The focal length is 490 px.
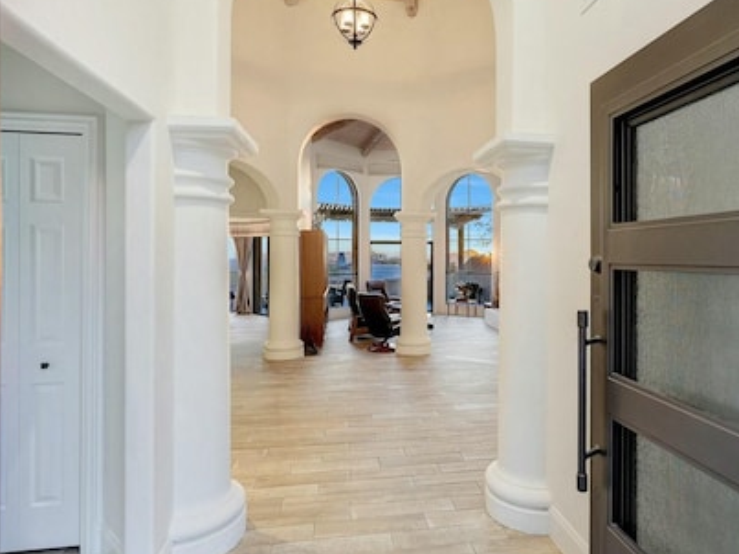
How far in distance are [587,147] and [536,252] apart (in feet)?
2.30

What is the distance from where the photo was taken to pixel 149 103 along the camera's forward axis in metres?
2.25

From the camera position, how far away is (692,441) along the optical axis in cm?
116

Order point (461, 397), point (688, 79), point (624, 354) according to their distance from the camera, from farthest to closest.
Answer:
point (461, 397) > point (624, 354) > point (688, 79)

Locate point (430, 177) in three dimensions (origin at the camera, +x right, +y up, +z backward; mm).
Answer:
(1000, 1606, -7613)

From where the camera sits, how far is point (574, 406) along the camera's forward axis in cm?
233

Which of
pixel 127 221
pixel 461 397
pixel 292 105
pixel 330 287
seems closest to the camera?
pixel 127 221

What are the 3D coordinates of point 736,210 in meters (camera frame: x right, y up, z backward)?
(0.90, 0.16, -1.08)

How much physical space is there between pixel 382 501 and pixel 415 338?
471 cm

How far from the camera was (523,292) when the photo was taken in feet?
8.85

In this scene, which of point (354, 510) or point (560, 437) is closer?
point (560, 437)

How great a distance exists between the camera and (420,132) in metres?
7.63

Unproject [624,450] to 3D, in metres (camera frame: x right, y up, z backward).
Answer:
(0.84, -0.56, -1.53)

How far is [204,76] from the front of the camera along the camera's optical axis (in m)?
2.52

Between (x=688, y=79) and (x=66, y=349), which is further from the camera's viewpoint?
(x=66, y=349)

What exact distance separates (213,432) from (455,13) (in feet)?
22.7

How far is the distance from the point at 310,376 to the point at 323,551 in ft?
12.5

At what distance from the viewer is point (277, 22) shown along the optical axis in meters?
7.31

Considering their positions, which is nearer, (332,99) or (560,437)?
(560,437)

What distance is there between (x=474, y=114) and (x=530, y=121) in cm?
477

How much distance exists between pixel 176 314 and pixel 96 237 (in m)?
0.58

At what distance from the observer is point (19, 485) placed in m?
2.78

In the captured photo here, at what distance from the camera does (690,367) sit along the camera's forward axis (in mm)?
1269
